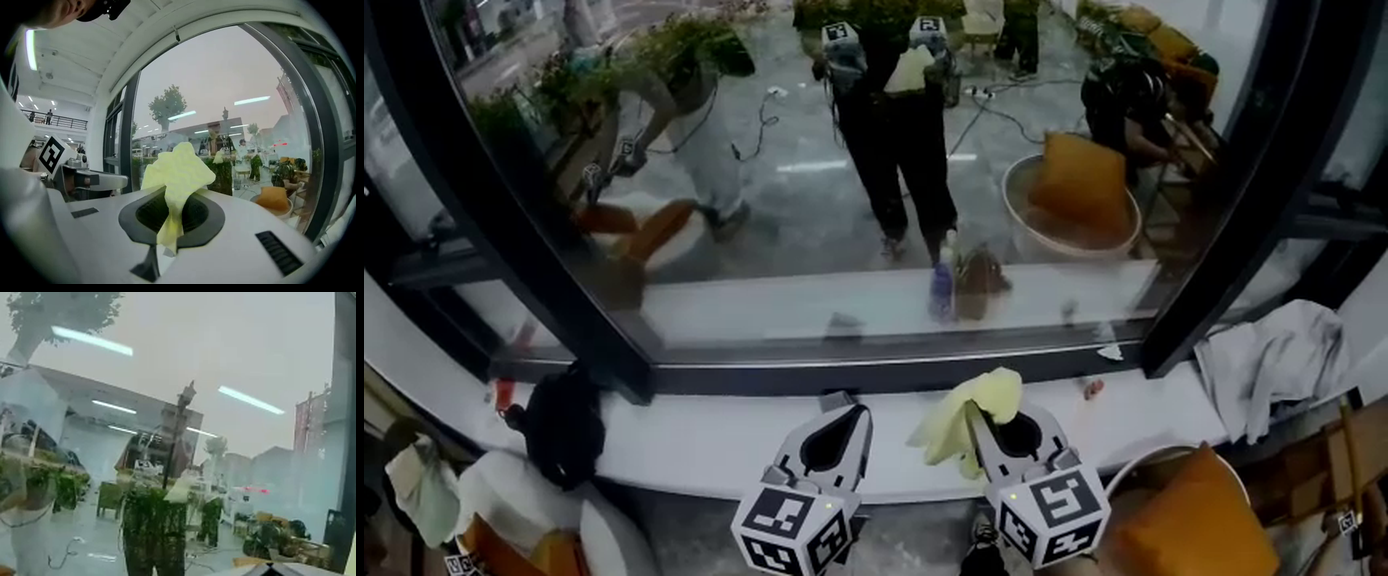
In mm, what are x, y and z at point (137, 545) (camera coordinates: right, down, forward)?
(-136, 313, 554)

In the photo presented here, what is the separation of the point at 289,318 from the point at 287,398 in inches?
17.72

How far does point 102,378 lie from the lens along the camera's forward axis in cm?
66.7

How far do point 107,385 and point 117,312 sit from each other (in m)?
0.27

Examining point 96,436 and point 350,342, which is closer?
point 96,436

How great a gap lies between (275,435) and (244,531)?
1.419 feet

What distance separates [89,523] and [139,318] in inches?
26.61

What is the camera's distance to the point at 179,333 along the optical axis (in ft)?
2.46

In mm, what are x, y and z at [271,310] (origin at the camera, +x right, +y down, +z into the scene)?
(397, -629, 849)

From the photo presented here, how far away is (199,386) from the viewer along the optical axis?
2.416 ft

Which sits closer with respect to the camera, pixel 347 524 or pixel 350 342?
pixel 347 524

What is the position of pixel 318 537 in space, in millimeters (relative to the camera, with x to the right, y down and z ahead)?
(598, 465, 643)

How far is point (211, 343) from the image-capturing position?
2.531 ft

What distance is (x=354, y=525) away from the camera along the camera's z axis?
56.4cm

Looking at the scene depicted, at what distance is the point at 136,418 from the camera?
676 mm

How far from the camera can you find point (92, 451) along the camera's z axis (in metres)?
0.63

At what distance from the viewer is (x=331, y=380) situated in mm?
848

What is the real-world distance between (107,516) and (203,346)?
0.66 metres

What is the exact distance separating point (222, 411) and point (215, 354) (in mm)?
231

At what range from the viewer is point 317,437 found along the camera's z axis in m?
0.79
